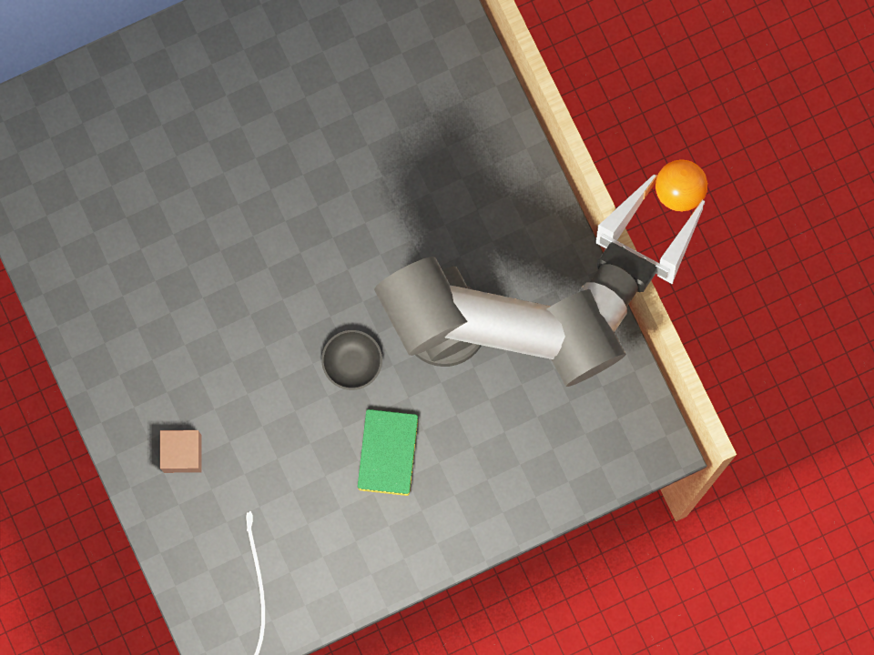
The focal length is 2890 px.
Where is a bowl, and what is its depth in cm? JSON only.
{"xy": [351, 359], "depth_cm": 407.7}
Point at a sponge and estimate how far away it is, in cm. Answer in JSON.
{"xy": [387, 452], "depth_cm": 403.1}
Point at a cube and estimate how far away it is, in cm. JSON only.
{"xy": [180, 451], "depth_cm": 400.9}
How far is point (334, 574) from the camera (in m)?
4.03
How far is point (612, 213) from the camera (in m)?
3.97
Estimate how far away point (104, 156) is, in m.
4.13
